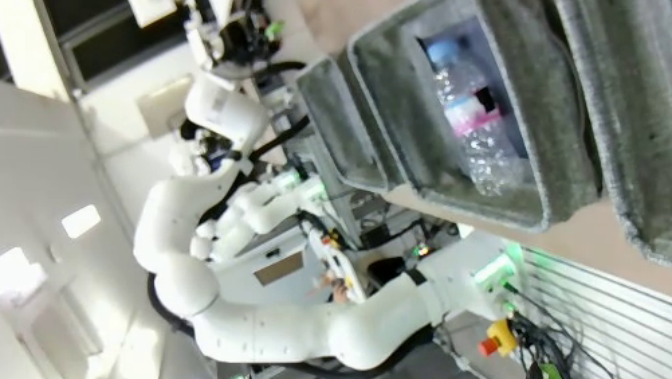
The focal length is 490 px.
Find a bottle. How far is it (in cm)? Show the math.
Pixel: (491, 163)
Opposite edges: (438, 41), (504, 193)
Span in the image = sqrt((504 - 438)^2 + (193 - 41)^2) = 166 px
Real span ≈ 17.5 cm
Depth = focal length * real span / span in the image = 490 * 17.5 / 166 = 51.7 cm
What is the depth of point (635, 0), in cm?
25.5
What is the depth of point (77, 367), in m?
2.66
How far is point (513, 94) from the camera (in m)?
0.34
